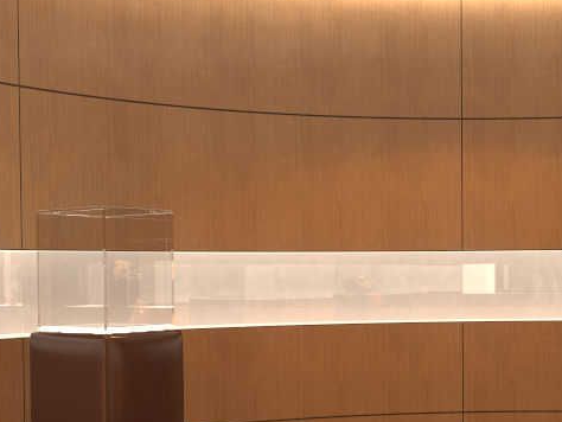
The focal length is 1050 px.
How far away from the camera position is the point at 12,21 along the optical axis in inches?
190

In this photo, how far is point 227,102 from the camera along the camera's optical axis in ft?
18.4

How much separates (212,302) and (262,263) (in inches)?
14.3

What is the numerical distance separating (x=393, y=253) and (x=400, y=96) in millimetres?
878

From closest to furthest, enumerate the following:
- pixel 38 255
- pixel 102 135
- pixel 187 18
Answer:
pixel 38 255, pixel 102 135, pixel 187 18

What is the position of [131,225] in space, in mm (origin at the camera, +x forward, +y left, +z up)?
(4207, 601, -60)

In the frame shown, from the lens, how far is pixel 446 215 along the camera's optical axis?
19.7 ft

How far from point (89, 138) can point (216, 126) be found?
0.76m

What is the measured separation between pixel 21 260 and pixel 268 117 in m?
1.63

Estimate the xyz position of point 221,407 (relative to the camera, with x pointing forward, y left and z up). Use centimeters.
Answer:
(550, 32, -104)

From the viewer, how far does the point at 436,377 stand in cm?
594

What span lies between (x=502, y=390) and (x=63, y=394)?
283 cm

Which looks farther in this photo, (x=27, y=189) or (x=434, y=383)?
(x=434, y=383)

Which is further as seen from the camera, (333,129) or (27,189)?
(333,129)

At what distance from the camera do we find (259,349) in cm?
563

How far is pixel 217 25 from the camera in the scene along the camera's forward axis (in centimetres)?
562

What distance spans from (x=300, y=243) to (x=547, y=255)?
1429 mm

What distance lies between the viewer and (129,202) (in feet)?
17.2

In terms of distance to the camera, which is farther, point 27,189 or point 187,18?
point 187,18

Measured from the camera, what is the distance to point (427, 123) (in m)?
6.02

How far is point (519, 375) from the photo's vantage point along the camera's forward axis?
5979 millimetres

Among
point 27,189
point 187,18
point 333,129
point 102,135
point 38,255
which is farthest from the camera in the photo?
point 333,129

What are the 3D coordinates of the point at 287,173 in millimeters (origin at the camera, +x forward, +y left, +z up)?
(5762, -34, 200)
